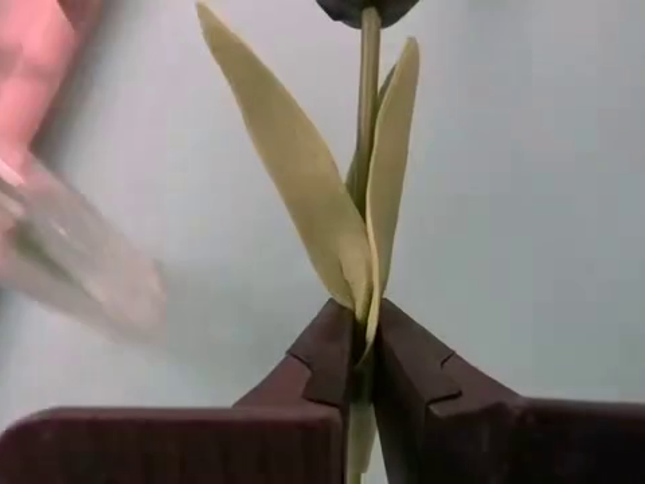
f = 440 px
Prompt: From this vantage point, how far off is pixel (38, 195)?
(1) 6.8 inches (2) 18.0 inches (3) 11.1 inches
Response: (1) 6.8 inches

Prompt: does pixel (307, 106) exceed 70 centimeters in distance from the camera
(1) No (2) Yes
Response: (1) No

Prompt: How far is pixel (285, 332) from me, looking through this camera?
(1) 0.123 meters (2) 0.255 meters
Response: (2) 0.255 meters

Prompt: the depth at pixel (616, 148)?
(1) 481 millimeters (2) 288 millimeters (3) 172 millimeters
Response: (2) 288 millimeters

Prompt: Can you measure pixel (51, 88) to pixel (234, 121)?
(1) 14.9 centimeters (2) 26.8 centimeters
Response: (1) 14.9 centimeters

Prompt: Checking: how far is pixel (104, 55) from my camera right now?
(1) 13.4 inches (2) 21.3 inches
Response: (1) 13.4 inches

